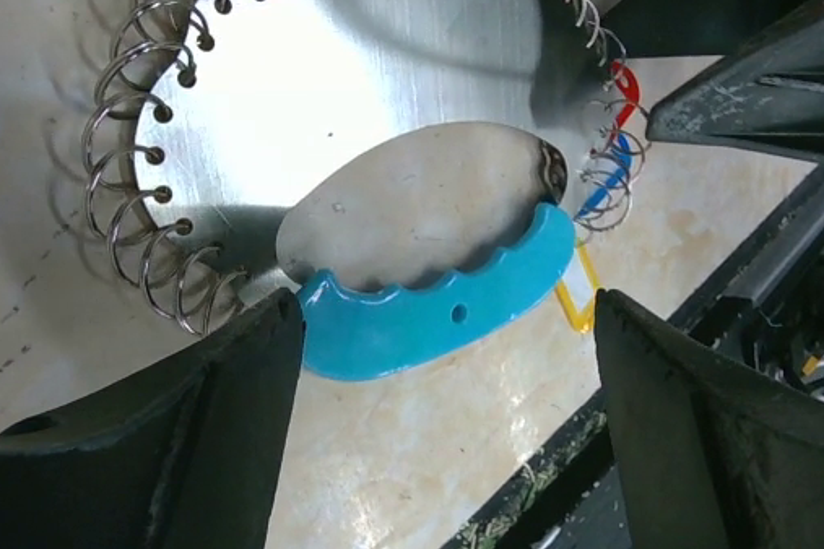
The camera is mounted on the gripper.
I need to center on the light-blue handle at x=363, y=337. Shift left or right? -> That's left.
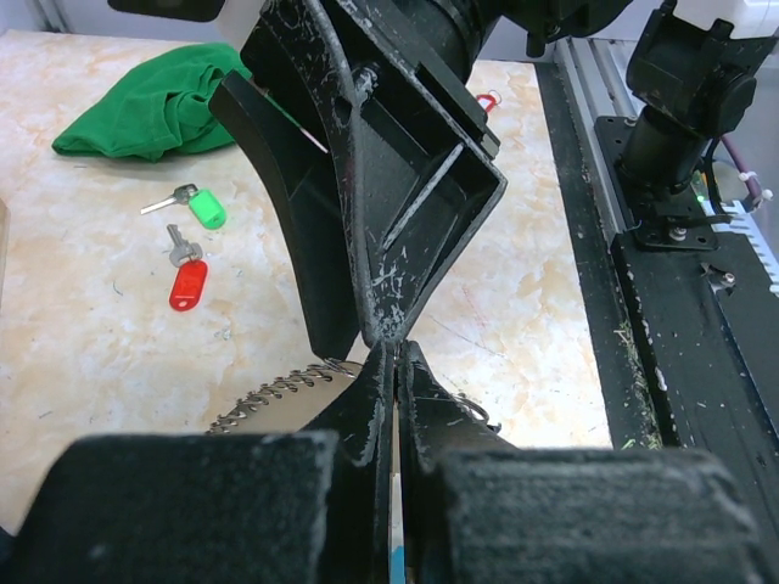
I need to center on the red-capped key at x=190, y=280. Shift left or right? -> That's left.
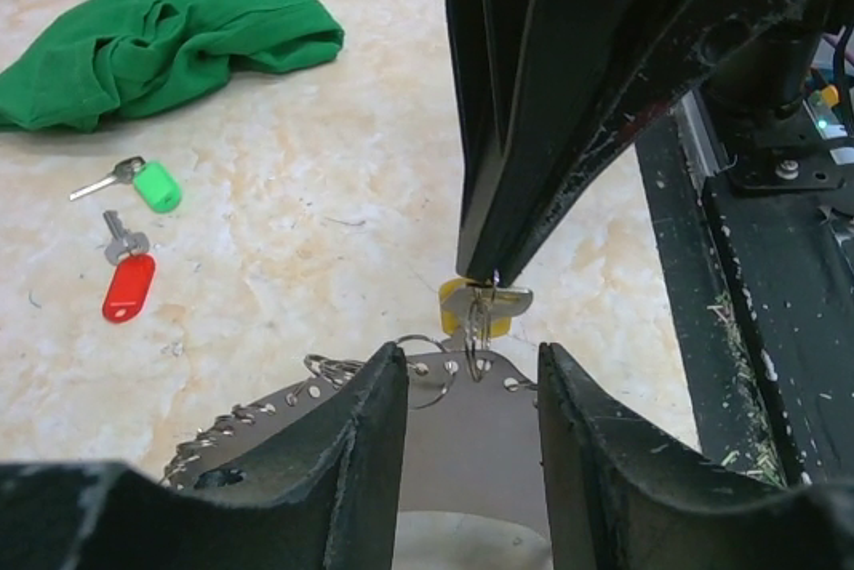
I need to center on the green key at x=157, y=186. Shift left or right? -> That's left.
